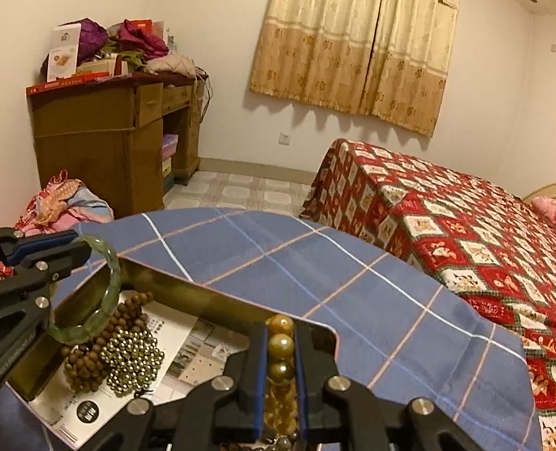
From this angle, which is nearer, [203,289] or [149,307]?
[203,289]

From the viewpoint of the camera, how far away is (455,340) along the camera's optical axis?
0.750 ft

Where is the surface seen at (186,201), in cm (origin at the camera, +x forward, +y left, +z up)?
(169.5, 58.4, 16.6)

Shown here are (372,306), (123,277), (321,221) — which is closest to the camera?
(123,277)

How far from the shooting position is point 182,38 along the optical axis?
5.398 feet

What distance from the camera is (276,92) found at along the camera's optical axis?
1.86 m

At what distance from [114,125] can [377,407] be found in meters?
1.15

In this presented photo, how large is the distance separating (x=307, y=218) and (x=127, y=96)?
45.29 inches

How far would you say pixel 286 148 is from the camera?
2157mm

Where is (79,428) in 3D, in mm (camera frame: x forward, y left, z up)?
(109, 137, -131)

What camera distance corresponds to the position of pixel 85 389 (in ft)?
0.44

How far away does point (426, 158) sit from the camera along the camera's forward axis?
2133 mm

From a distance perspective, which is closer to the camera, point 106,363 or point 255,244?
point 106,363

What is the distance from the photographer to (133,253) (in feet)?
0.90

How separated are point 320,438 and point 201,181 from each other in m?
2.07

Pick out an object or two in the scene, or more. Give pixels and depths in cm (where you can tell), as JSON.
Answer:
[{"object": "brown wooden bead bracelet", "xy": [124, 315]}, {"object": "tray", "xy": [196, 292], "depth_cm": 20.1}, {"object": "red patterned cover", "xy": [509, 243], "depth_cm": 54.4}, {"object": "blue checked cloth", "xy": [352, 297], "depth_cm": 27.8}]

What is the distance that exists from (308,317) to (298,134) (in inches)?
79.59

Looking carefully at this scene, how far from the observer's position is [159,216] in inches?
13.39
